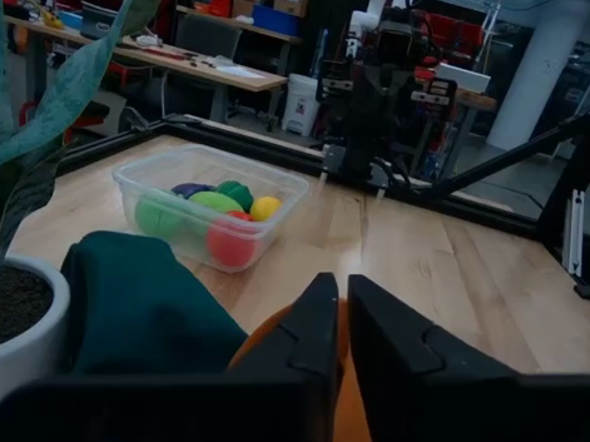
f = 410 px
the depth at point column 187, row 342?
Depth: 24.4 cm.
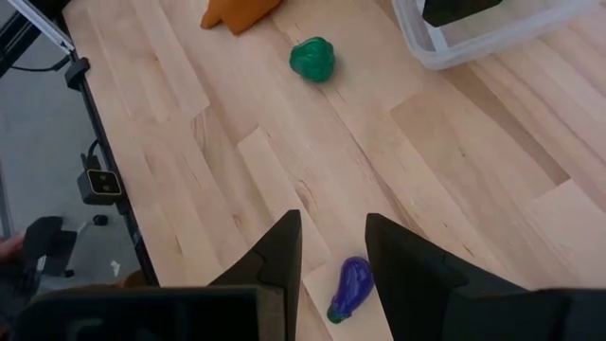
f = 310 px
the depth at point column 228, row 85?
Depth: 43.6 cm.
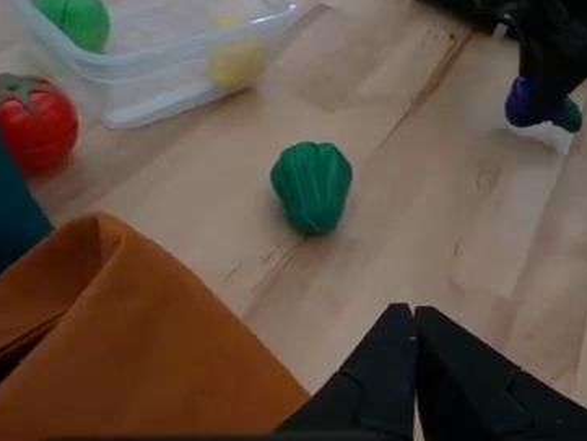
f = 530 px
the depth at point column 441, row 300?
Depth: 31.3 cm.
